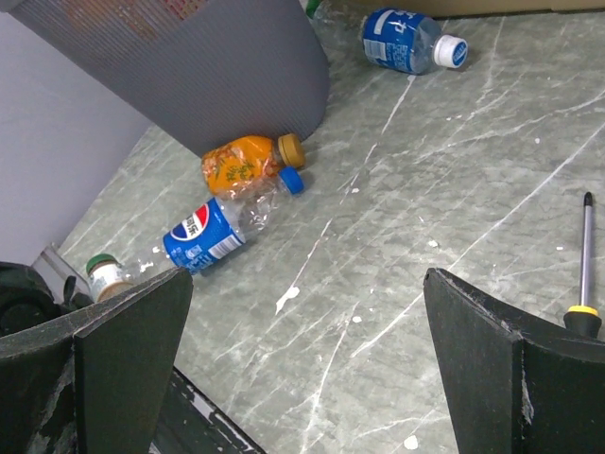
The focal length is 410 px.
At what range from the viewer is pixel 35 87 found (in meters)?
0.668

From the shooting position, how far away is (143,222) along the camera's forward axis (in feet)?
2.057

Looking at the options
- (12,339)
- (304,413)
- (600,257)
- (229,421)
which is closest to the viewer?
(12,339)

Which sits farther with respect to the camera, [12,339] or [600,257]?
[600,257]

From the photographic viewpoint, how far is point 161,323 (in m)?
0.126

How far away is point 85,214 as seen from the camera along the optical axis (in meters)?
0.742

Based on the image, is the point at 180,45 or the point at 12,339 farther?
the point at 180,45

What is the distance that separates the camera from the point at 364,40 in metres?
0.477

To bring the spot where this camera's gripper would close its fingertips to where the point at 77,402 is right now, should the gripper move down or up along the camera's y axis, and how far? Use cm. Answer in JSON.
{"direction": "down", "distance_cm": 1.7}

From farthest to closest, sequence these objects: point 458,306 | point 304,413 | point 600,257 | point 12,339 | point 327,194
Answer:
1. point 327,194
2. point 304,413
3. point 600,257
4. point 458,306
5. point 12,339

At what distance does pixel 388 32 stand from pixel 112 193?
0.534 m

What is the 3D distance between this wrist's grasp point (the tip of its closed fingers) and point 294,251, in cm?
29.1

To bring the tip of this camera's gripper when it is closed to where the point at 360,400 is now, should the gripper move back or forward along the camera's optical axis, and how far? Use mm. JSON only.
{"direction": "forward", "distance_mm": 176}

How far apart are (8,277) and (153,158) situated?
0.325 metres

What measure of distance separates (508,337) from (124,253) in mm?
614

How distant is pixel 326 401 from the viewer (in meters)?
0.339

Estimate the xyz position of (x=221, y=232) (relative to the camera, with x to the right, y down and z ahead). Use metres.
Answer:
(-0.089, 0.006, 0.458)

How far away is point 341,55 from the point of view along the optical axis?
0.574 meters

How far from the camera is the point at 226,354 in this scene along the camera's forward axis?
16.55 inches

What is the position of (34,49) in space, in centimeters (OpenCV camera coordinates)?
(-41.8, -27.7, 65.4)

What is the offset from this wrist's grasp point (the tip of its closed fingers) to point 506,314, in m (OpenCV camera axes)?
(0.046, 0.003, -0.056)

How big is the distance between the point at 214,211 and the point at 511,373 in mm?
414

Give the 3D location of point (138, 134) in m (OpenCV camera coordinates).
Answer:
(-0.311, -0.176, 0.794)

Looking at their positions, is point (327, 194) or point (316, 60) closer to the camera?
point (327, 194)

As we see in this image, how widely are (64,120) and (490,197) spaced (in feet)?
2.251

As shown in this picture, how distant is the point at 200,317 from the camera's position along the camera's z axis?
0.466m

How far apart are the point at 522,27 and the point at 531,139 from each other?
15.6 centimetres
